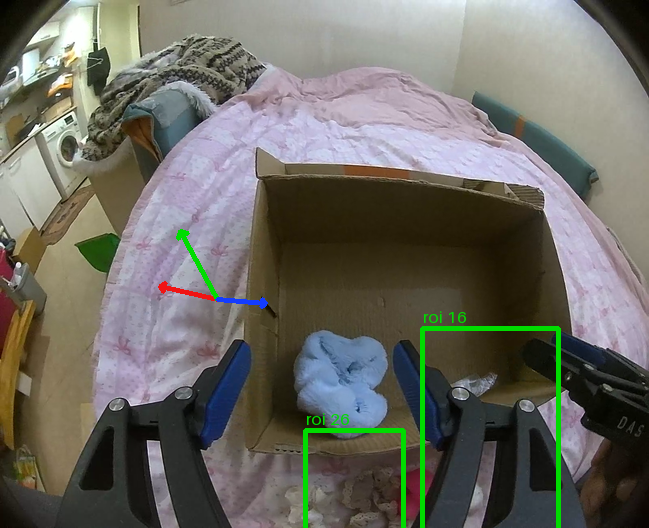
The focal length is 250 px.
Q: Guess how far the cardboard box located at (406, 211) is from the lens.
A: 21.0 cm
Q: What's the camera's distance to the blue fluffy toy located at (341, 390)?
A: 15.5 cm
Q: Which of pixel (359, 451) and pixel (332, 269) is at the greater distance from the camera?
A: Pixel (332, 269)
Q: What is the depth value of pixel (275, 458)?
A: 17.2 cm
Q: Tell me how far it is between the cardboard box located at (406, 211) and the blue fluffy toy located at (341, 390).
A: 15.8 cm
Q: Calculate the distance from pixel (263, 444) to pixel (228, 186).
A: 38.6 cm
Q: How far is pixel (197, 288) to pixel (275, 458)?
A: 20.0 cm
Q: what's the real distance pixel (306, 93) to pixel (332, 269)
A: 123.8 cm
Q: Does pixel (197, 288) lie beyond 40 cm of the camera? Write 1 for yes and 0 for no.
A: 0
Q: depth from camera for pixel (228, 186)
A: 38.5 cm
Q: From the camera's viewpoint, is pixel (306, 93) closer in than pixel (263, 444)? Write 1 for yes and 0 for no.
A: 0
